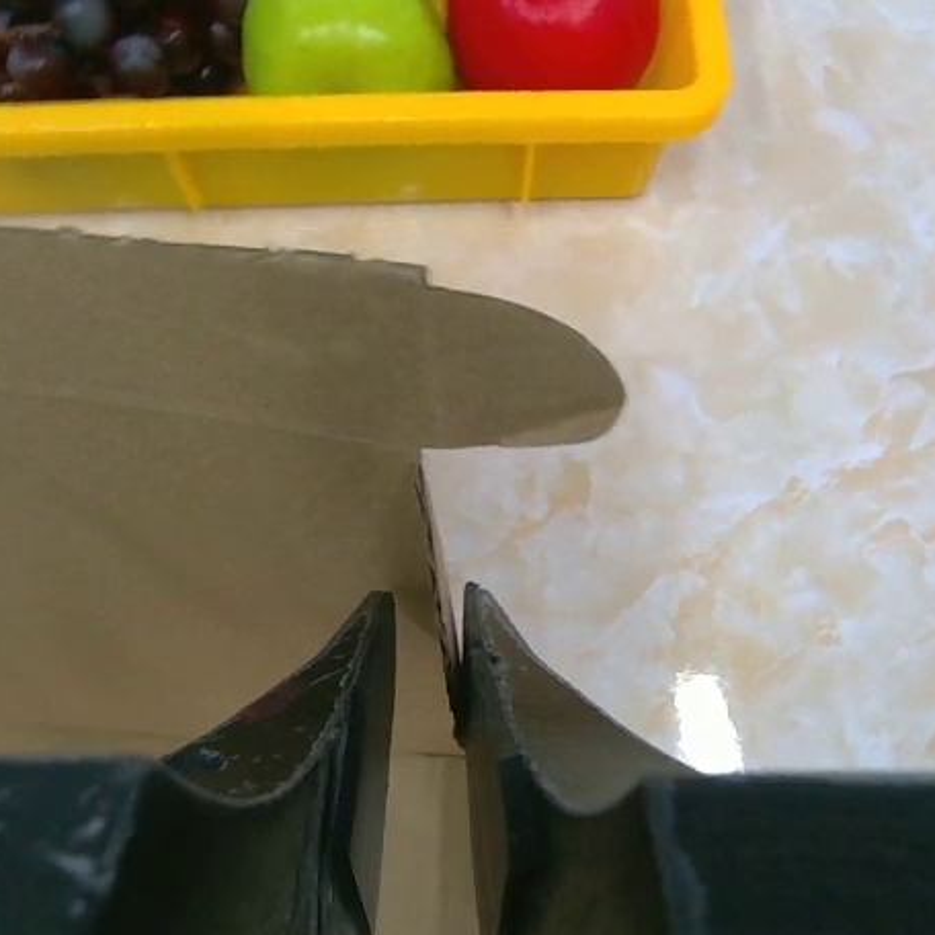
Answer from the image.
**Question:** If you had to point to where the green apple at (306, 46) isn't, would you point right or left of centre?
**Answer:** Right.

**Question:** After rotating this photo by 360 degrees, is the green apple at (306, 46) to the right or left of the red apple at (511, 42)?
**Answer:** Left.

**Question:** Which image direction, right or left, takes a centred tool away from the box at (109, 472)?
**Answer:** Right.

